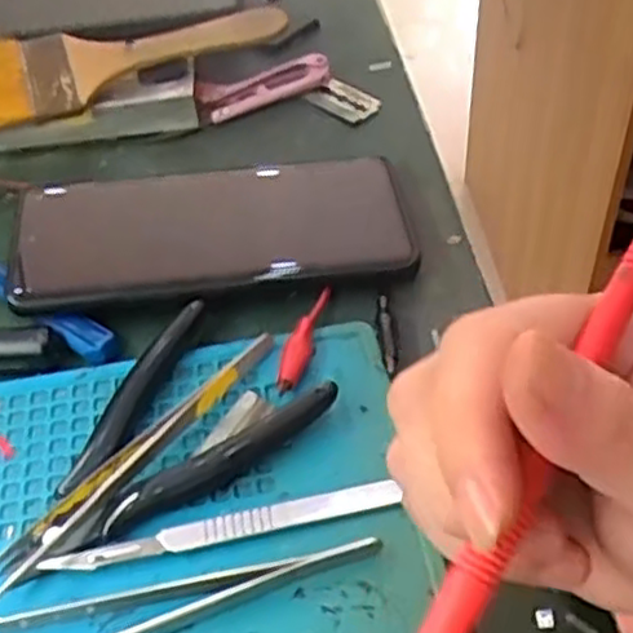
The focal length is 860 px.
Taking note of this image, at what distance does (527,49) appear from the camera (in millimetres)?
1202

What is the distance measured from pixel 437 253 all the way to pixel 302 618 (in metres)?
0.167

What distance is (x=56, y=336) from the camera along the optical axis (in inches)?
13.21

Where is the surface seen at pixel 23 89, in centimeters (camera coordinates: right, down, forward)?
(-14.1, -10.9, 42.0)

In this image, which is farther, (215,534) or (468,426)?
(215,534)

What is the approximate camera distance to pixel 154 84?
1.427 feet

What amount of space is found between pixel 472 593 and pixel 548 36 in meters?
1.122

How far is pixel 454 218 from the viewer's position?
37.6cm

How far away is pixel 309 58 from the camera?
46.1cm

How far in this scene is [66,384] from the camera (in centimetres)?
32.8

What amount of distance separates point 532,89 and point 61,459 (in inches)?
44.88

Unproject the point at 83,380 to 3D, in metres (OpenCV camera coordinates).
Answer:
(-0.089, 0.025, 0.329)

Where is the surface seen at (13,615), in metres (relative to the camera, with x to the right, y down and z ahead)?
(-0.091, 0.090, 0.258)

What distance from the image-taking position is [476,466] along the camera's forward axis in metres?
0.174

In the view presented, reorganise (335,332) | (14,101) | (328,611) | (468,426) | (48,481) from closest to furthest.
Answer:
1. (468,426)
2. (328,611)
3. (48,481)
4. (335,332)
5. (14,101)

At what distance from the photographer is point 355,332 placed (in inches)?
13.23

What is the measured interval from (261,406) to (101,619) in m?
0.091

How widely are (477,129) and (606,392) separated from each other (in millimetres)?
1324

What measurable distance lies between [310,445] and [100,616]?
9.0cm

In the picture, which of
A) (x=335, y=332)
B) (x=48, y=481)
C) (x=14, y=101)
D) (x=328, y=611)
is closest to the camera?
(x=328, y=611)

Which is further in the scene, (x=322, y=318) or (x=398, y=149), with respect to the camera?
(x=398, y=149)

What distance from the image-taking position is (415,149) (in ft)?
1.335

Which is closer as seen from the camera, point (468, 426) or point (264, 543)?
point (468, 426)
